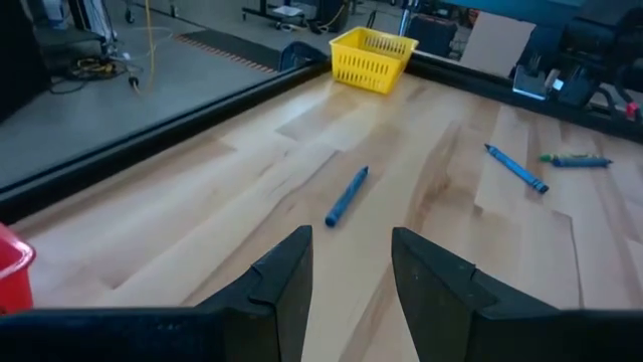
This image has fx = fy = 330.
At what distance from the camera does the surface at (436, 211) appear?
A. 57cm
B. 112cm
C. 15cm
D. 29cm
D. 29cm
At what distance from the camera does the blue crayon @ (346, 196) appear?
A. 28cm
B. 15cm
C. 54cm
A. 28cm
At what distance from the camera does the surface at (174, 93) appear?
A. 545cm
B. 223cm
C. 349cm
B. 223cm
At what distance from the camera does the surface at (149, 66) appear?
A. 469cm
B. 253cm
B. 253cm
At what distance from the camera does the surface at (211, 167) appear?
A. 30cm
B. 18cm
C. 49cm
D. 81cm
A. 30cm
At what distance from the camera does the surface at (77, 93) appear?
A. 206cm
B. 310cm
A. 206cm
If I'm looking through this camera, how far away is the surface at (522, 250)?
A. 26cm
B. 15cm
A. 26cm
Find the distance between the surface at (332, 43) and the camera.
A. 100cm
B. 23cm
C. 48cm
C. 48cm
